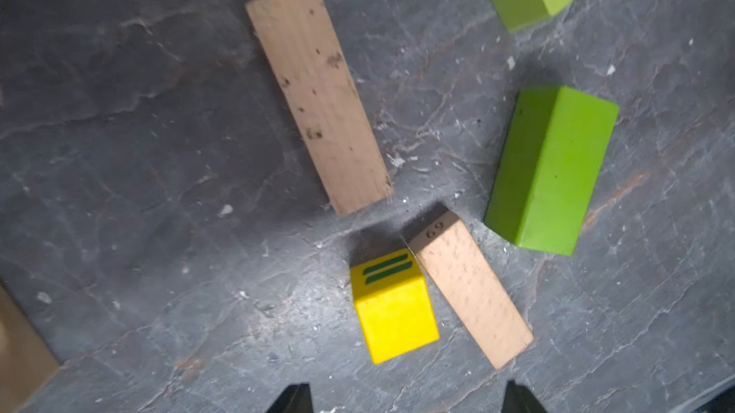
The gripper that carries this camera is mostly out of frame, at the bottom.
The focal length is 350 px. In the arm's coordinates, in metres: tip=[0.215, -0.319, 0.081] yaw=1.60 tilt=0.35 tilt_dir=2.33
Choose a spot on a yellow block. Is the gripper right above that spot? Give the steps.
Yellow block: at (390, 283)
Going straight down, the gripper lands at: (373, 322)
Gap right in the image ~ 0.006 m
Gap up in the image ~ 0.013 m
Image right, in the arm's axes = (cos(yaw), sin(yaw)) = (cos(1.60), sin(1.60)) = (-0.029, 1.000)
Image up, in the arm's axes = (-sin(yaw), cos(yaw)) = (-1.000, -0.029)
Move = gap right * image right + gap up * image up = 0.006 * (-0.029, 1.000) + 0.013 * (-1.000, -0.029) = (-0.013, 0.006) m
Target = tip + move = (0.215, -0.319) + (-0.013, 0.006) = (0.202, -0.313) m
Distance to move = sqrt((-0.013)**2 + 0.006**2) = 0.014 m
Lined up (within 0.02 m)? 0.014 < 0.02, so yes
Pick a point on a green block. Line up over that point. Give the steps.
Green block: at (562, 122)
Going straight down, the gripper lands at: (373, 322)
Gap right in the image ~ 0.073 m
Gap up in the image ~ 0.069 m
Image right, in the arm's axes = (cos(yaw), sin(yaw)) = (cos(1.60), sin(1.60)) = (-0.029, 1.000)
Image up, in the arm's axes = (-sin(yaw), cos(yaw)) = (-1.000, -0.029)
Move = gap right * image right + gap up * image up = 0.073 * (-0.029, 1.000) + 0.069 * (-1.000, -0.029) = (-0.071, 0.071) m
Target = tip + move = (0.215, -0.319) + (-0.071, 0.071) = (0.144, -0.248) m
Distance to move = sqrt((-0.071)**2 + 0.071**2) = 0.100 m
Lined up to begin with (within 0.02 m)? 0.100 >= 0.02, so no
